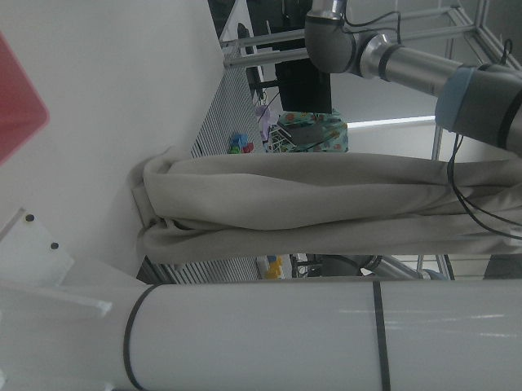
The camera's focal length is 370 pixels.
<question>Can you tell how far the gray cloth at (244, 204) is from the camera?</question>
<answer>73.8 cm</answer>
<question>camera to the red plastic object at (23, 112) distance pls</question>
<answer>42.7 cm</answer>
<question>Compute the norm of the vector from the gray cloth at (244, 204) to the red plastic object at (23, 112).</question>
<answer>40.7 cm</answer>
